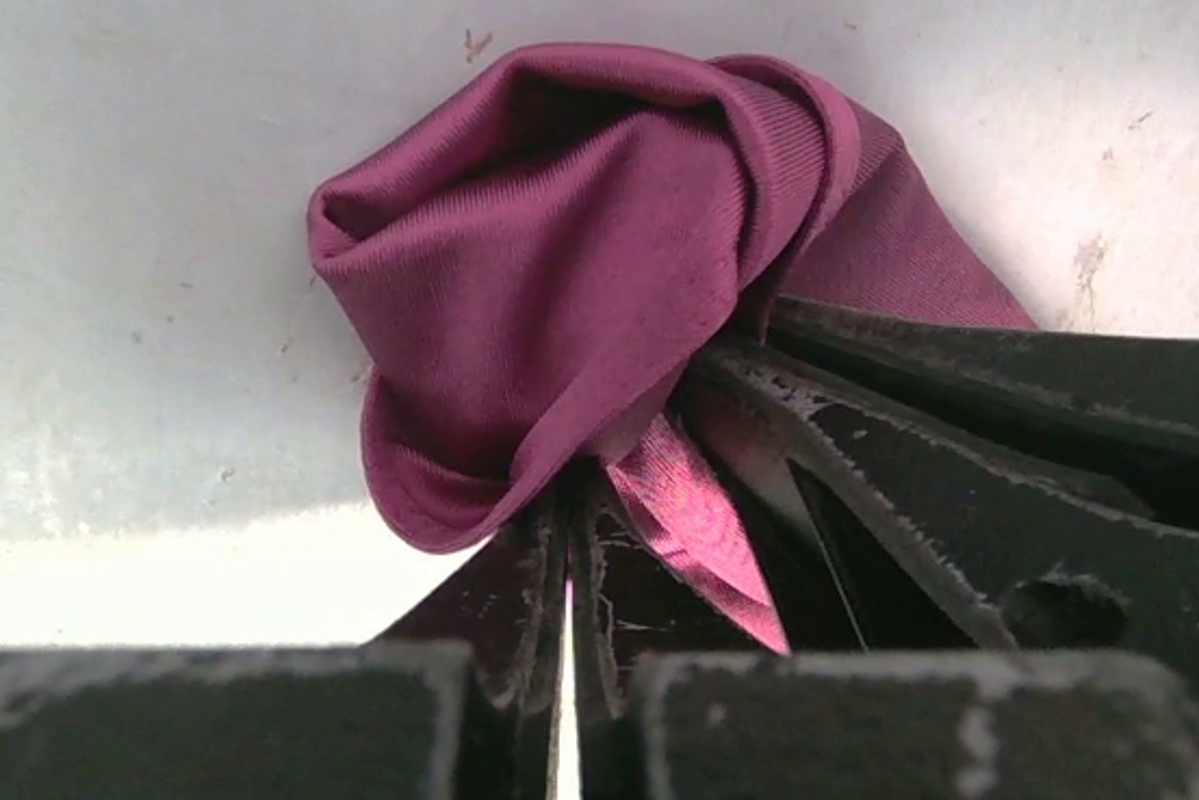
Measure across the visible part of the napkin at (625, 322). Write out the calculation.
True span ≈ 7.8 cm
Opposite edges: (450, 551), (814, 77)
Span in pixels = √((814 − 450)² + (551 − 77)²) = 598 px
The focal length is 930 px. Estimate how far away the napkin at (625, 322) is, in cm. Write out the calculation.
Depth = focal length × true span / span in pixels = 930 × 7.8 / 598 = 12.1 cm
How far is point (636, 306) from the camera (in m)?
0.110
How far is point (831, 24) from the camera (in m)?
0.141
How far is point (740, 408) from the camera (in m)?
0.113
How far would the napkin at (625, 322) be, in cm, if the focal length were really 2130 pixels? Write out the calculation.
Depth = focal length × true span / span in pixels = 2130 × 7.8 / 598 = 27.8 cm
